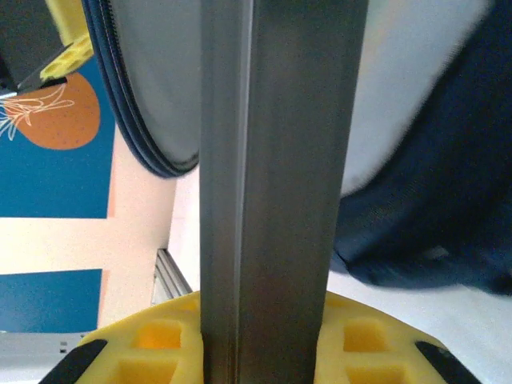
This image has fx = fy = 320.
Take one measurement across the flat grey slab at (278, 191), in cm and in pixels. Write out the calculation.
Real size ≈ 2.7 cm
Endpoints: (200, 191), (339, 192)
Apparent size = √((339 - 200)² + (192 - 191)²) = 139 px
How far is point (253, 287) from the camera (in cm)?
6.1
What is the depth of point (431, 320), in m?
0.20
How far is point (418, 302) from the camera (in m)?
0.21
